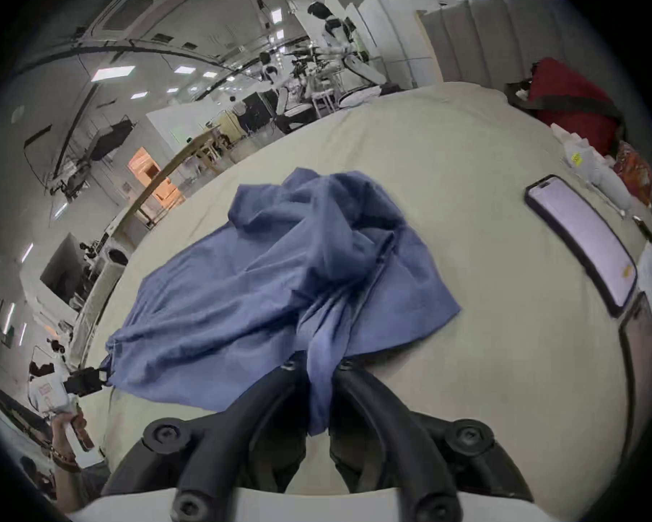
Input: How much distance separates the camera from the point at <469, 133>?
Output: 24.1 centimetres
Input: Checking: how far is the point at <408, 369> from my camera right now?
Output: 11.1 centimetres
Input: Which has the larger depth value, the point at <363, 98> or the point at <278, 126>?
Output: the point at <278, 126>
Input: If I'm looking through this camera, how far away is the point at <149, 290>?
Output: 35.3 centimetres
Input: From the camera's point of view, is the point at <178, 116> more than 1000 centimetres away?
Output: no
